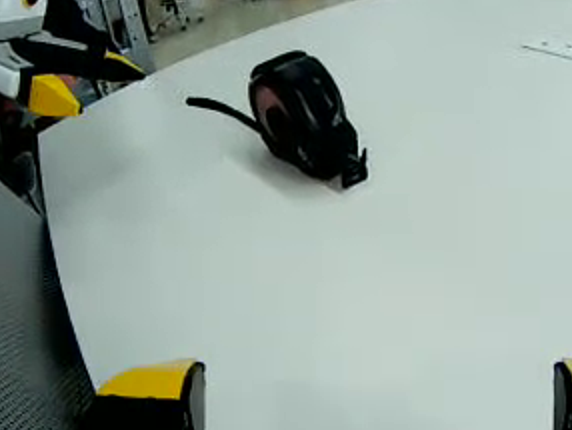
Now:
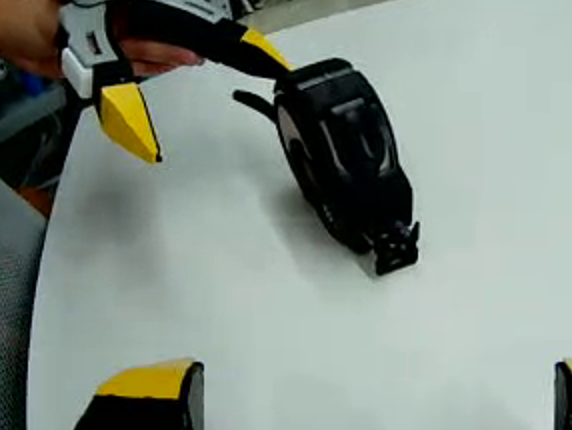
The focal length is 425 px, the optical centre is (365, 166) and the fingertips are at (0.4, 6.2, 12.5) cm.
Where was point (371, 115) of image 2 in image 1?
[326, 83]
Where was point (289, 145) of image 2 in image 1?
[264, 114]
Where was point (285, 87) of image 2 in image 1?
[264, 71]
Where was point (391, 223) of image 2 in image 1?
[345, 155]
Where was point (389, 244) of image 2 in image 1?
[347, 167]
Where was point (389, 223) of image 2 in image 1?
[344, 156]
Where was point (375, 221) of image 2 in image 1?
[335, 153]
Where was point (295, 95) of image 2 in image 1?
[272, 75]
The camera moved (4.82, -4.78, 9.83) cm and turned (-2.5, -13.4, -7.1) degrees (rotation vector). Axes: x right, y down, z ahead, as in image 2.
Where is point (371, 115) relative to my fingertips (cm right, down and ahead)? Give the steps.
Same point in image 1: (326, 83)
Lens distortion: small
With the camera's turn undone = (326, 83) rotated by (2.5, 13.4, 7.1) degrees = (438, 65)
Shift in x = 438 − 371 = 67 px
Pixels from centre = 438 − 365 = 73 px
Depth = (focal length × move right − pixels from centre × move ahead) / shift = (425 × 4.82 − 73 × 9.83) / 67 = (2048.5 − 717.59) / 67 = 1330.91 / 67 = 19.9 cm
Right of the camera = (x − centre x) × depth / focal length = (371 − 365) × 19.9 / 425 = 0.3 cm
Down from the camera = (y − centre y) × depth / focal length = (115 − 166) × 19.9 / 425 = -2.4 cm
Offset = (right, down, depth) − fingertips = (0.3, -2.4, 19.9) − (0.4, 6.2, 12.5) = (-0.1, -8.6, 7.4) cm
Between the fingers? no
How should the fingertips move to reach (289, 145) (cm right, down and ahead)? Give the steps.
Same point in image 1: (264, 114)
Lens distortion: small
With the camera's turn undone = (264, 114) rotated by (2.5, 13.4, 7.1) degrees = (373, 91)
Shift in x = 373 − 289 = 84 px
Pixels from centre = 373 − 365 = 8 px
Depth = (focal length × move right − pixels from centre × move ahead) / shift = (425 × 4.82 − 8 × 9.83) / 84 = (2048.5 − 78.64) / 84 = 1969.86 / 84 = 23.5 cm
Right of the camera = (x − centre x) × depth / focal length = (289 − 365) × 23.5 / 425 = -4.2 cm
Down from the camera = (y − centre y) × depth / focal length = (145 − 166) × 23.5 / 425 = -1.2 cm
Offset = (right, down, depth) − fingertips = (-4.2, -1.2, 23.5) − (0.4, 6.2, 12.5) = (-4.6, -7.4, 11.0) cm
Between the fingers? no
